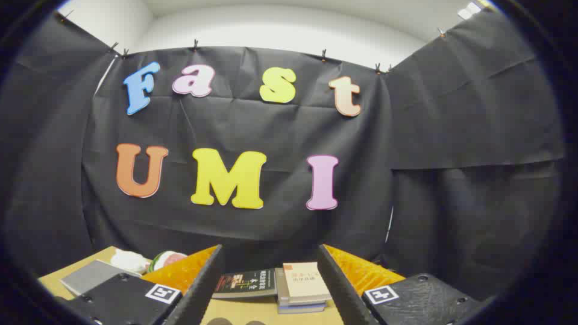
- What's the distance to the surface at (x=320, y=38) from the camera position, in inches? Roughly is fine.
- 44 inches.
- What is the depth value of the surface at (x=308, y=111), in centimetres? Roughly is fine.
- 102 centimetres.
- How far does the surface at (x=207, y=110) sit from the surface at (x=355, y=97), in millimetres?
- 869 millimetres.
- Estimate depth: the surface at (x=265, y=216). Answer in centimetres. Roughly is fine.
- 90 centimetres.
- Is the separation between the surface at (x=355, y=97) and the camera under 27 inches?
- No.
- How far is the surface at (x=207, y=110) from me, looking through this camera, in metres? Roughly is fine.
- 0.92 metres.
